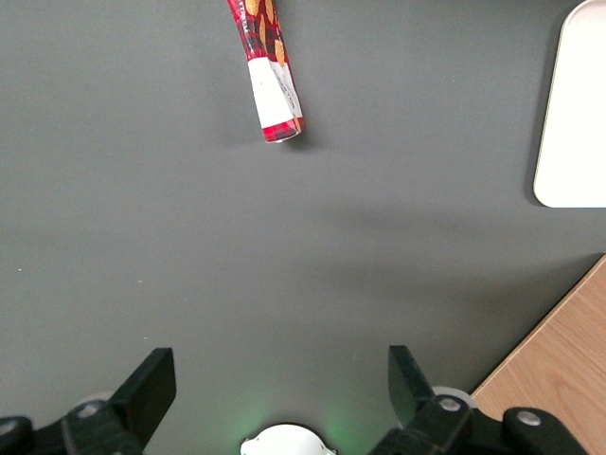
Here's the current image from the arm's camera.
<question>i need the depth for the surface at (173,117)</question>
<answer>0.531 m, roughly.</answer>
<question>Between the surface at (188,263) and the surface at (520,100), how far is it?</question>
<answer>Roughly 0.548 m in a straight line.</answer>
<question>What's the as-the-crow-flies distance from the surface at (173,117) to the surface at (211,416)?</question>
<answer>They're about 0.548 m apart.</answer>
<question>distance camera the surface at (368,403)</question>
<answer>0.671 m, roughly.</answer>
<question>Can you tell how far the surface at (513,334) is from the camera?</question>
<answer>I'd say 0.610 m.</answer>
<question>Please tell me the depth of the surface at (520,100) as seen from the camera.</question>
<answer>0.498 m, roughly.</answer>
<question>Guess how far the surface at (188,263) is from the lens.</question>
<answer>0.603 m.</answer>
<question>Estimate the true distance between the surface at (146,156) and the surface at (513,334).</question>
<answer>It's about 0.655 m.</answer>
